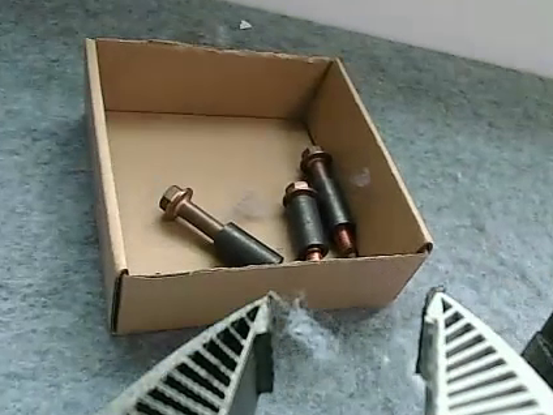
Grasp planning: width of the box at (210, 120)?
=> Probably around 153 mm.
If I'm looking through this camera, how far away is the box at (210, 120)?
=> It's 373 mm away.
